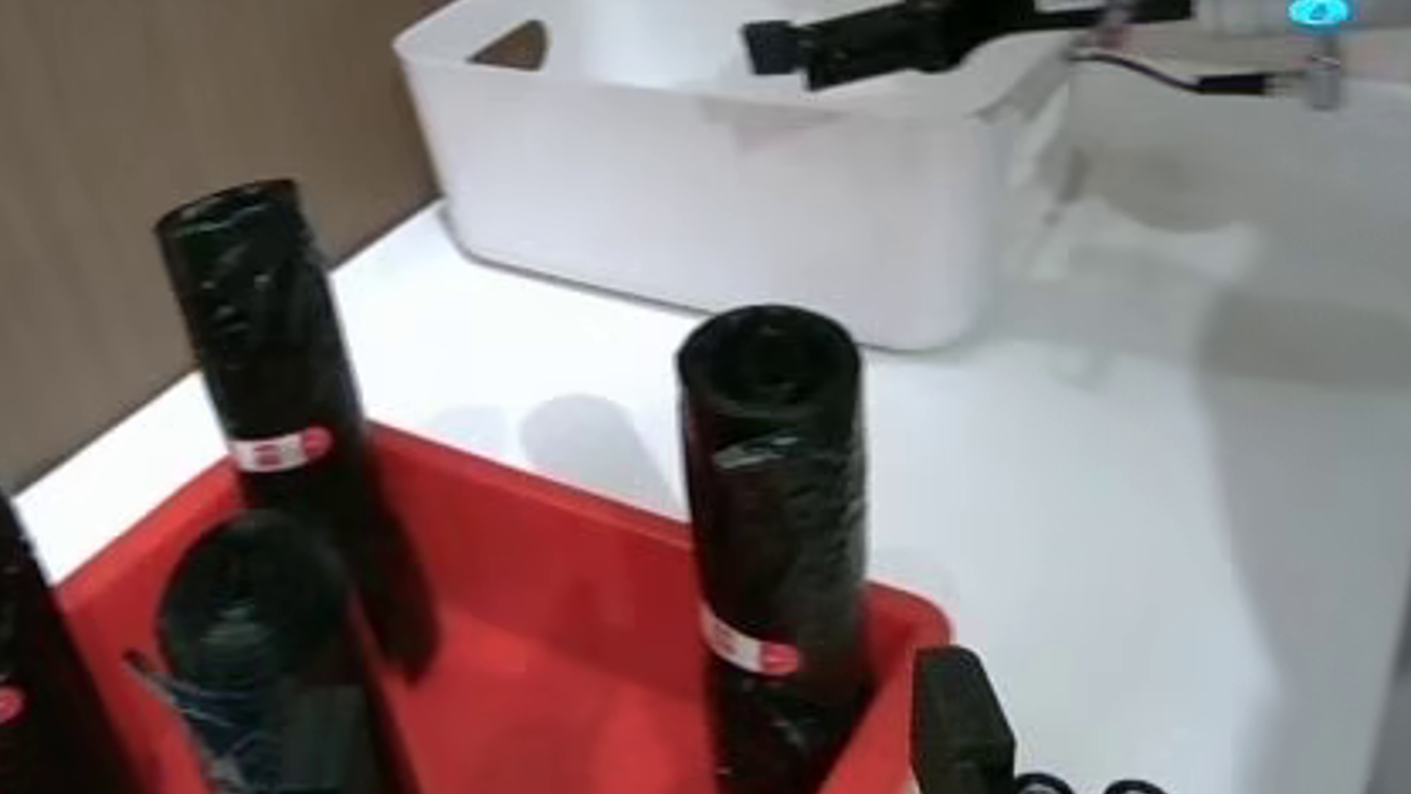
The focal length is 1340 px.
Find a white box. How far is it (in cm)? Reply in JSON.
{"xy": [635, 164], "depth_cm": 58.3}
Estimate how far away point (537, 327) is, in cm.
63.4
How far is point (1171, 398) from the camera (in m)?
0.519
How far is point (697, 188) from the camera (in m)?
0.572
